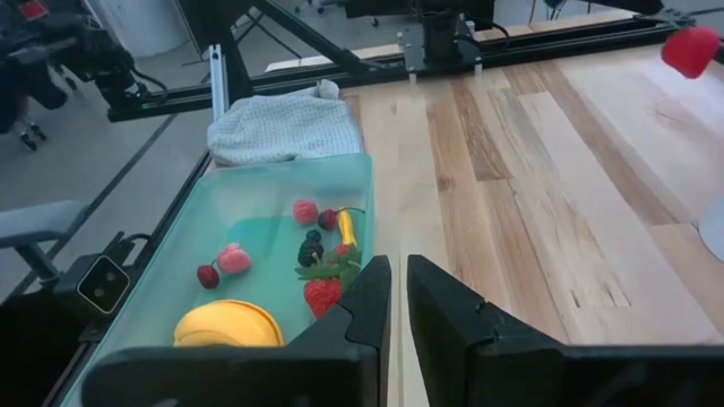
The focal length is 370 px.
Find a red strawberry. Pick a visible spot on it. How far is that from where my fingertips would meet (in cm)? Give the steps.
Where the fingertips would meet: pixel (398, 267), depth ≈ 10.9 cm
Red strawberry: pixel (322, 289), depth ≈ 25.5 cm
Forward = object depth − fingertip depth = 25.5 − 10.9 = 14.6 cm
Right of the fingertips ≈ -3.8 cm
Down from the fingertips ≈ 4.1 cm
Total distance = √(forward² + right² + down²) = √(14.6² + (-3.8)² + 4.1²) = 15.6 cm
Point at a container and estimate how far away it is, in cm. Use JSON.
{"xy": [238, 207], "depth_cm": 42.2}
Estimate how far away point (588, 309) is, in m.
0.283
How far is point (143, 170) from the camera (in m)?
2.253
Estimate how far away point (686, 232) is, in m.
0.318
